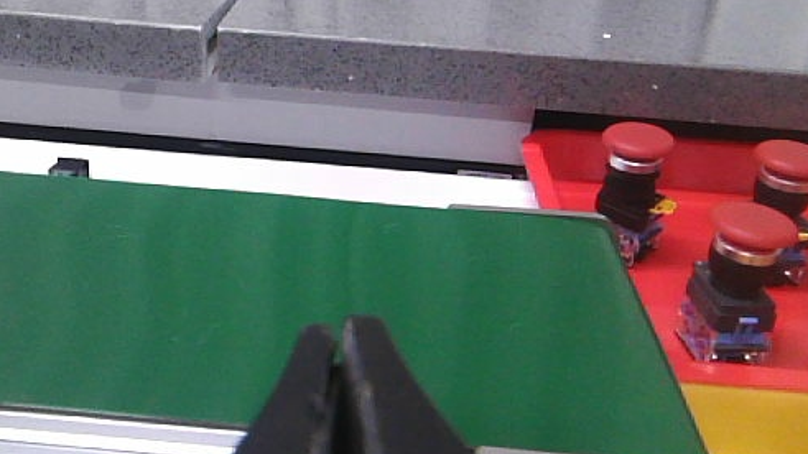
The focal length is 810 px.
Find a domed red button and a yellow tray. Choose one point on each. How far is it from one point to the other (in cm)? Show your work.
Domed red button: at (746, 224), depth ≈ 36.8 cm
Yellow tray: at (764, 436), depth ≈ 34.3 cm
Offset across the image ≈ 8.7 cm
Depth offset = 36.8 - 34.3 = 2.5 cm
Distance = √(offset across the image² + depth offset²) = √(8.7² + 2.5²) = 9.1 cm
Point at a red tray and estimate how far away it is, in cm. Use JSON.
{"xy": [706, 173], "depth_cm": 55.1}
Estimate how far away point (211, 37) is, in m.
0.544
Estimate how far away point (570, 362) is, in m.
0.293
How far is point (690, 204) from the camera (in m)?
0.543
